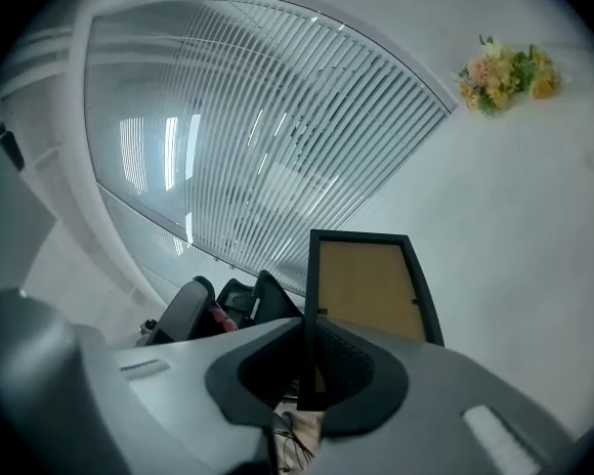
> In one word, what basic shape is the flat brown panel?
Rectangular
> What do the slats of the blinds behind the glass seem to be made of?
They look like thin metal or plastic strips.
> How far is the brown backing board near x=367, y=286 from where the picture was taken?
0.116 metres
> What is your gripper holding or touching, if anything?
It seems to be holding a black-edged frame with a brown panel.
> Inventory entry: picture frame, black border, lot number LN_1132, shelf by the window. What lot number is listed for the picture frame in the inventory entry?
LN_1132
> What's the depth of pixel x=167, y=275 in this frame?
1.490 metres
